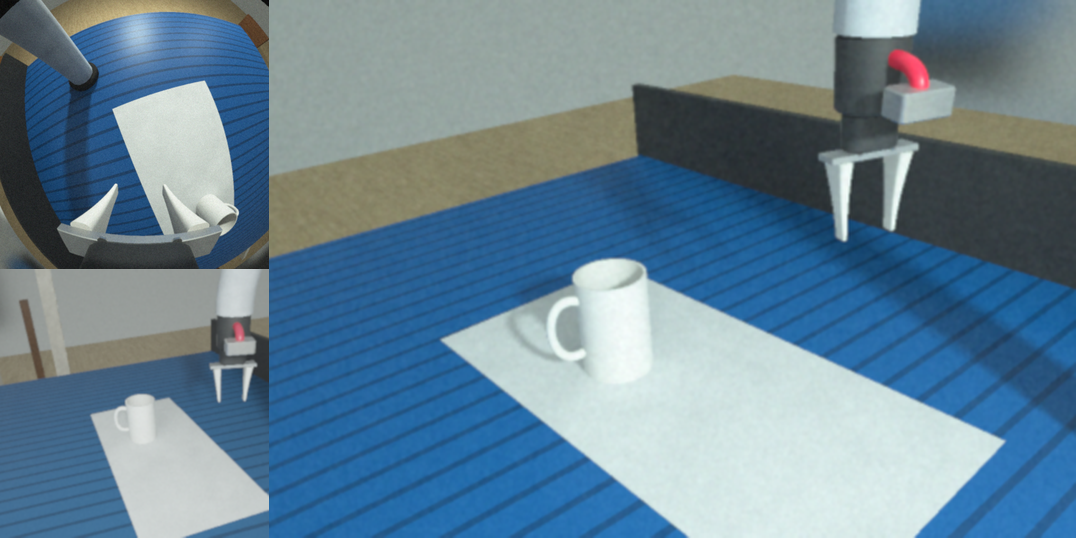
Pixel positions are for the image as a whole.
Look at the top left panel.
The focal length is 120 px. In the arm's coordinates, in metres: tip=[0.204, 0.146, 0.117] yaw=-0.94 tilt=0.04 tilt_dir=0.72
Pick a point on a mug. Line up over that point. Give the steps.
Mug: pixel (216, 212)
Spot straight below the gripper: (140, 160)
Gap right in the image: about 0.184 m
Gap up in the image: about -0.116 m
Image right, in the arm's axes = (cos(yaw), sin(yaw)) = (cos(-0.94), sin(-0.94)) = (0.590, -0.808)
Image up, in the arm's axes = (-sin(yaw), cos(yaw)) = (0.808, 0.590)
Move = gap right * image right + gap up * image up = 0.184 * (0.590, -0.808) + (-0.116) * (0.808, 0.590) = (0.015, -0.217) m
Goal = tip + move = (0.204, 0.146) + (0.015, -0.217) = (0.219, -0.071) m
Distance to move = sqrt(0.015^2 + (-0.217)^2) = 0.218 m
Already lined up (within 0.02 m)? 0.218 >= 0.02, so no
